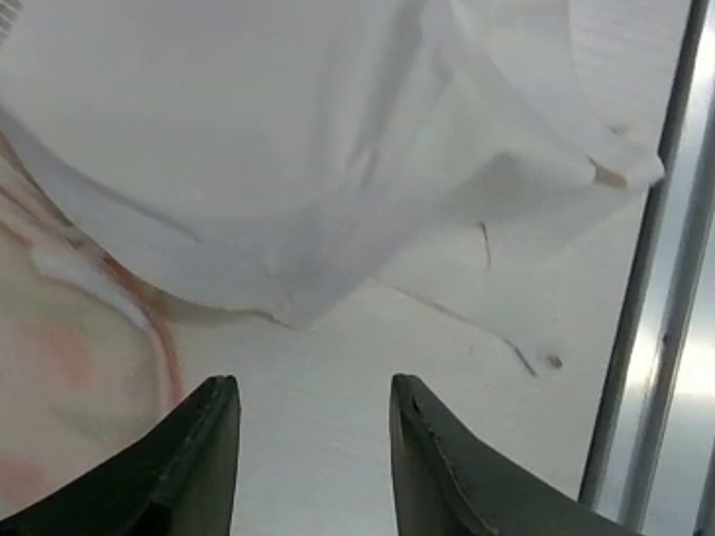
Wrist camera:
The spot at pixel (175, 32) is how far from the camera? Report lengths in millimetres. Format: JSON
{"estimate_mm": 241}
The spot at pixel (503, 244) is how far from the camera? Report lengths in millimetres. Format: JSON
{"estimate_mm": 288}
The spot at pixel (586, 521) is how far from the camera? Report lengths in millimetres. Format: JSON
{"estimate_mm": 80}
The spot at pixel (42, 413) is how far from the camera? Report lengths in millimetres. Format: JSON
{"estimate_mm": 268}
